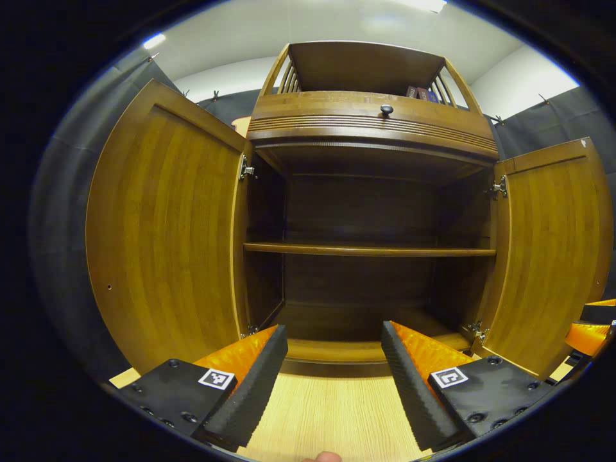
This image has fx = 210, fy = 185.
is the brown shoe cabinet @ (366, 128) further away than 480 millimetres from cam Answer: No.
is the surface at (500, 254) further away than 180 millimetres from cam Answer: Yes.
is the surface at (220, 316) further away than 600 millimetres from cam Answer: No.
